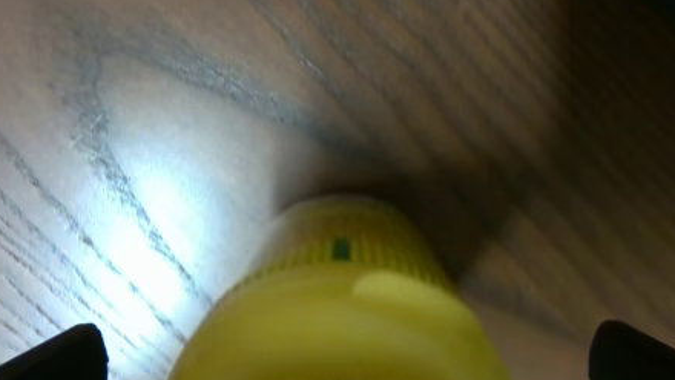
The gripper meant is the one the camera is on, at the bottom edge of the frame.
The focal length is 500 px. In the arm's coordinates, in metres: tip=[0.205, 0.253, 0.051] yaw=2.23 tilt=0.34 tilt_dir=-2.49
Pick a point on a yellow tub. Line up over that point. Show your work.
Yellow tub: at (338, 365)
Spot straight below the gripper: (341, 271)
Offset right in the image ≈ 0.000 m
Offset up in the image ≈ 0.013 m, ignoring height (the point only appears below the landing spot because of the viewpoint)
Image right, in the arm's axes = (cos(yaw), sin(yaw)) = (cos(2.23), sin(2.23)) = (-0.612, 0.790)
Image up, in the arm's axes = (-sin(yaw), cos(yaw)) = (-0.790, -0.612)
Move = offset right × image right + offset up × image up = 0.000 × (-0.612, 0.790) + 0.013 × (-0.790, -0.612) = (-0.010, -0.008) m
New position = tip + move = (0.205, 0.253) + (-0.010, -0.008) = (0.195, 0.245) m
Length of the move = √((-0.010)² + (-0.008)²) = 0.013 m
Lined up before the move (within 0.02 m)? 0.013 < 0.02, so yes
